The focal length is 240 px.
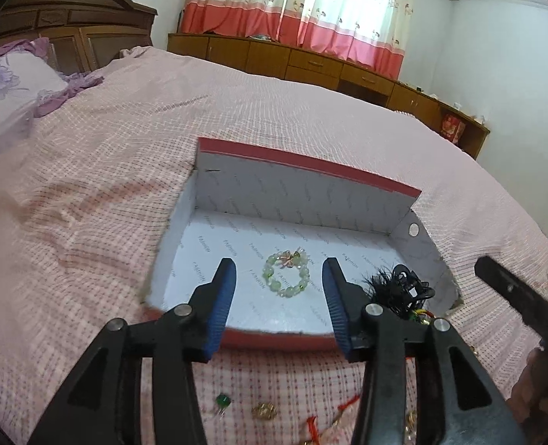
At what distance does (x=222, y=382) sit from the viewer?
0.422 ft

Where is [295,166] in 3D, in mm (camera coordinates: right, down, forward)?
(22, -57, 235)

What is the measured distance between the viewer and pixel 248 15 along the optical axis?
1.55m

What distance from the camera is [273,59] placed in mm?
1717

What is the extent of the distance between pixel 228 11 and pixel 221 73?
1476 mm

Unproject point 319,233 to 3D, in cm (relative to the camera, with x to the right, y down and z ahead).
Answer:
(5.5, 1.4, 28.0)

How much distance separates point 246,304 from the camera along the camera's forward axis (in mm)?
186

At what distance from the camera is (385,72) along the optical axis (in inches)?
76.15

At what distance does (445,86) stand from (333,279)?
3079mm

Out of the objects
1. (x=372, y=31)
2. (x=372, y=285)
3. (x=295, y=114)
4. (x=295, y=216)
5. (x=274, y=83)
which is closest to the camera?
(x=372, y=285)

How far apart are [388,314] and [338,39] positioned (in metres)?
2.68

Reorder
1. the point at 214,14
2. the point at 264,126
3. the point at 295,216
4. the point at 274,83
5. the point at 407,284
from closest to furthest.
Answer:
the point at 407,284, the point at 295,216, the point at 264,126, the point at 274,83, the point at 214,14

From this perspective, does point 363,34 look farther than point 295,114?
Yes

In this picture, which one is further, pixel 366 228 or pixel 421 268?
pixel 366 228

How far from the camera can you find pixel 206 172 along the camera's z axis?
0.760ft

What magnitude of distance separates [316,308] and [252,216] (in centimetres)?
13.0

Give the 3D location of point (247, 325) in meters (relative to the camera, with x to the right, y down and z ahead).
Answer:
(-0.021, 0.081, 0.171)

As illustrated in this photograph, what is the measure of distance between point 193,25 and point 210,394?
8.155 ft

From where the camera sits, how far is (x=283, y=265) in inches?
8.88

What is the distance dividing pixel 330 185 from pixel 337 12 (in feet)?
8.41

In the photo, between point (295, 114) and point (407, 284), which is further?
point (295, 114)

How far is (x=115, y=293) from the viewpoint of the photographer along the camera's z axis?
15.0cm

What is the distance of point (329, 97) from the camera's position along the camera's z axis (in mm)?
927
